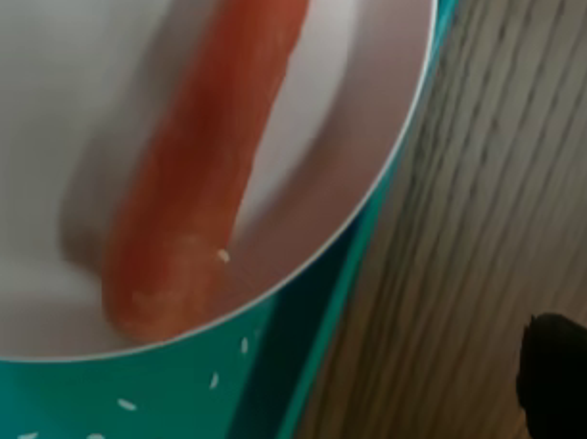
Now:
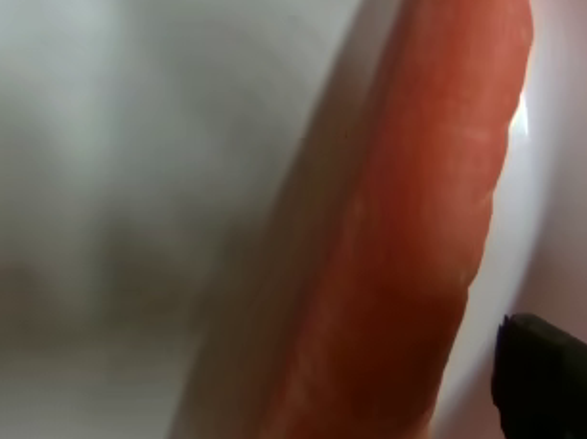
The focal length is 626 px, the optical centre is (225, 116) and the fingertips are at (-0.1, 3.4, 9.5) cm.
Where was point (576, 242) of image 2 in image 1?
[372, 47]
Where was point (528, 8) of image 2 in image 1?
out of view
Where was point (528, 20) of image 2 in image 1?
out of view
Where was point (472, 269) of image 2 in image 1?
[292, 37]
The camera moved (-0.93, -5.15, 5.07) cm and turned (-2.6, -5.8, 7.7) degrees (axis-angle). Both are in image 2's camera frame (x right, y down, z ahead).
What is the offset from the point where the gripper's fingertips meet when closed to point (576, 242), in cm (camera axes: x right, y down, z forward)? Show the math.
Match in image 1: (372, 47)
Lens distortion: small
Without the rotation = (372, 47) rotated by (2.6, 5.8, -7.7) degrees = (429, -8)
Parallax in y = -8 - 242 = -250 px
Pixels from centre = -8 - 116 = -124 px
Depth = (focal length * move down - pixels from centre * move ahead) / parallax = (626 * (-5.15) - (-124) * 5.07) / (-250) = (-3223.9 - (-628.68)) / (-250) = -2595.22 / (-250) = 10.4 cm
Right of the camera = (x - centre x) * depth / focal length = (576 - 225) * 10.4 / 626 = 5.8 cm
Down from the camera = (y - centre y) * depth / focal length = (242 - 116) * 10.4 / 626 = 2.1 cm
Offset = (right, down, depth) - fingertips = (5.8, 2.1, 10.4) - (-0.1, 3.4, 9.5) = (5.9, -1.3, 0.9) cm
Is that point where the fingertips would close? no
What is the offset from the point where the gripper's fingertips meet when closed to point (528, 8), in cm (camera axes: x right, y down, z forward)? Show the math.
Match in image 1: out of view, so can't triangulate
Estimated depth ~ 9.0 cm
Right of the camera = (x - centre x) * depth / focal length = (528 - 225) * 9.0 / 626 = 4.4 cm
Down from the camera = (y - centre y) * depth / focal length = (8 - 116) * 9.0 / 626 = -1.6 cm
Offset = (right, down, depth) - fingertips = (4.4, -1.6, 9.0) - (-0.1, 3.4, 9.5) = (4.5, -5.0, -0.5) cm
Is that point where the fingertips would close? no
